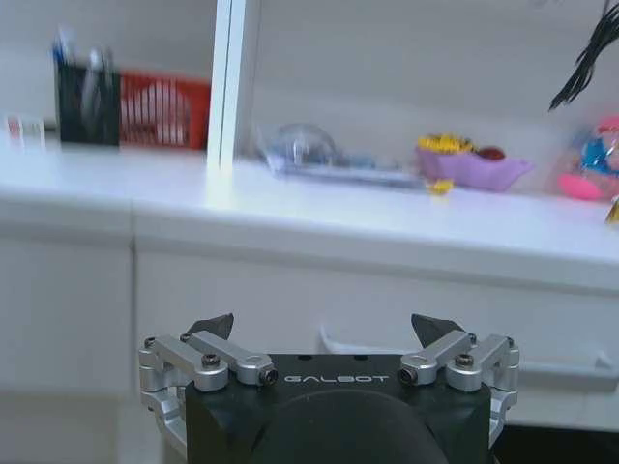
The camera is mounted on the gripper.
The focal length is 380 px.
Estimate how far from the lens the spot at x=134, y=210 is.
11 inches
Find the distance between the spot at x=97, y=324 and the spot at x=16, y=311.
2 inches
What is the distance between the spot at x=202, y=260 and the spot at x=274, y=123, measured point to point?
21 inches
